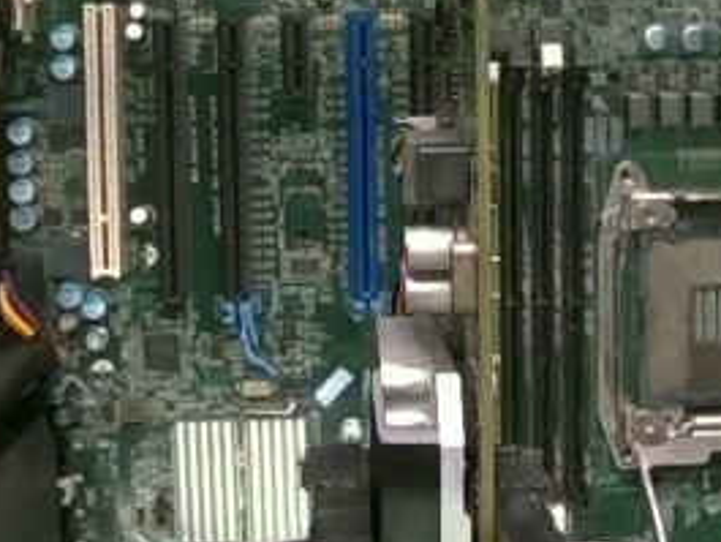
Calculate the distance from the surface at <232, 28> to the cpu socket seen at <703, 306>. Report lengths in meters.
0.179 metres

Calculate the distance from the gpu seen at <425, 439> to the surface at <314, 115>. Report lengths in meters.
0.224 metres

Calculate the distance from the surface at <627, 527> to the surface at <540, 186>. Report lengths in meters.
0.118 metres

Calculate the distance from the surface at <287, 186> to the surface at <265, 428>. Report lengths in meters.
0.079 metres

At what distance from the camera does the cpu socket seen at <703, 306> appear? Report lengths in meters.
0.357 metres

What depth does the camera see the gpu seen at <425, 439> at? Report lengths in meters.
0.134 metres

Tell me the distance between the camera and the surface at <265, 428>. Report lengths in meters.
0.356 metres

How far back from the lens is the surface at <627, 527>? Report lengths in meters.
0.368 metres

